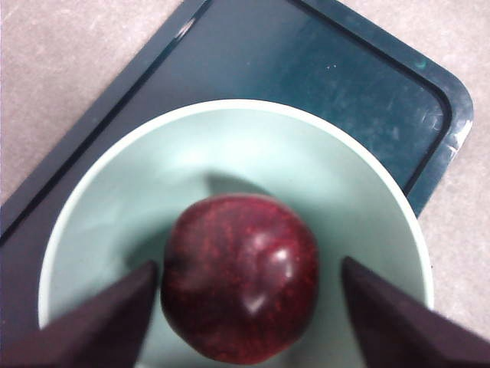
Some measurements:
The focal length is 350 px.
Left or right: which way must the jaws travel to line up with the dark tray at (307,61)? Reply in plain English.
The lateral correction needed for the dark tray is to the right.
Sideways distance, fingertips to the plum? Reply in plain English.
The left-right offset of the plum with respect to the end effector is 0.4 centimeters left.
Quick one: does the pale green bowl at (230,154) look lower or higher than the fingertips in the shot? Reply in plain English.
In the shot, the pale green bowl at (230,154) appears higher than the fingertips.
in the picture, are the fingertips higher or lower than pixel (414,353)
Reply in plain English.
The fingertips are higher in the picture.
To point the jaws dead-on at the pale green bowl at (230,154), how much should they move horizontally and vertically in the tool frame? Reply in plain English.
The in-plane displacement from the gripper axis to the pale green bowl at (230,154) amounts to 1.0 centimeters left and 3.0 centimeters up.
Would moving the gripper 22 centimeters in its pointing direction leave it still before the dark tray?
no
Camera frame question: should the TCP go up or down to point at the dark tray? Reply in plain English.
In my own camera frame, to point at the dark tray I have to go up.
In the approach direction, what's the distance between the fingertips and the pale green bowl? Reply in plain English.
Along the gripper's pointing direction, the pale green bowl lies ahead of the fingertips by 4.0 centimeters.
